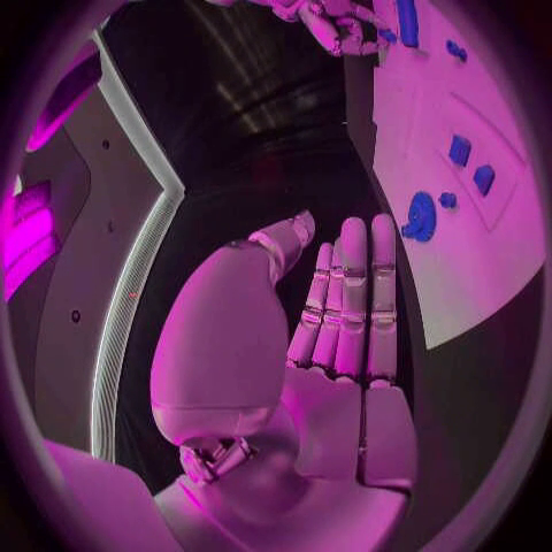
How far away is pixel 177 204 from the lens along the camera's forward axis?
168.6 cm

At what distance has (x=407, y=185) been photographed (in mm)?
201

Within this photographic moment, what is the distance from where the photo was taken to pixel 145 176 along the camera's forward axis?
1.418m

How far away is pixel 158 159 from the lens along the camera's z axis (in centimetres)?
154.8

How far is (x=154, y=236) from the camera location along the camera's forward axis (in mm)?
1453

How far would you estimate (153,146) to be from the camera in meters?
1.485

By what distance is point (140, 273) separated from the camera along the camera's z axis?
130.6 centimetres

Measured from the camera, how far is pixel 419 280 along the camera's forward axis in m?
0.209

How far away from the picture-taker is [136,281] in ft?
4.139
